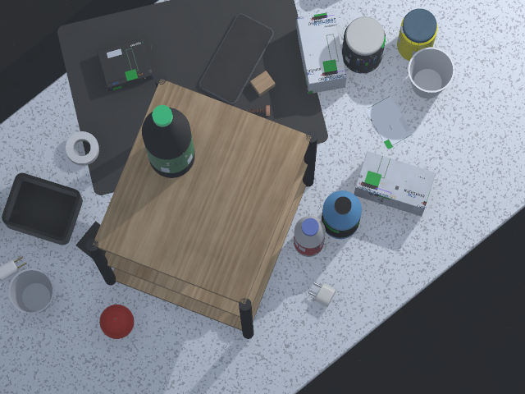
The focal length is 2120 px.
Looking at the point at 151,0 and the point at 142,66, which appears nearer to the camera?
the point at 142,66

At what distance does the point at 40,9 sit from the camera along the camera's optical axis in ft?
15.944

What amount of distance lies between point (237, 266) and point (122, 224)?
200mm

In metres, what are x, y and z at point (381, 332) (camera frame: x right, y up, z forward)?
(0.265, -0.300, 4.719)

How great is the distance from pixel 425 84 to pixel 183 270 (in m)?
0.701

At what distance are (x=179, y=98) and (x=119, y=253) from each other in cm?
27.6

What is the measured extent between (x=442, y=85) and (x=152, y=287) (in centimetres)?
64.6

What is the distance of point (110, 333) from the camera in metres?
3.778

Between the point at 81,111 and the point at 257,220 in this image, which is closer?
the point at 257,220

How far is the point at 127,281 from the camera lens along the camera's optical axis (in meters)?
3.826

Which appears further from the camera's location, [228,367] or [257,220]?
[228,367]

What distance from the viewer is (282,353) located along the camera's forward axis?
12.517 ft

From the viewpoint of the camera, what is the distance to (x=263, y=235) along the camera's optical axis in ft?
11.352

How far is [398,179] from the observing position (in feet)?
12.448

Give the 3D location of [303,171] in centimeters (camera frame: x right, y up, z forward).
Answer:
(7.2, 4.5, 367.0)

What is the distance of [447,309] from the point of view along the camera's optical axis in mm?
4727

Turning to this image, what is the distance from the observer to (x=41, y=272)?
3763mm
